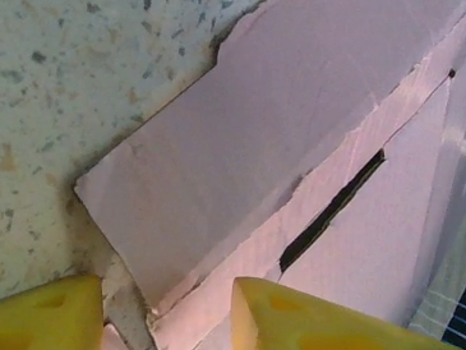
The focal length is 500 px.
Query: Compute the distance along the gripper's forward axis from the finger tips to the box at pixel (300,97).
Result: 2.9 centimeters.
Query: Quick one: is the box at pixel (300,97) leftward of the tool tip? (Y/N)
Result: N.
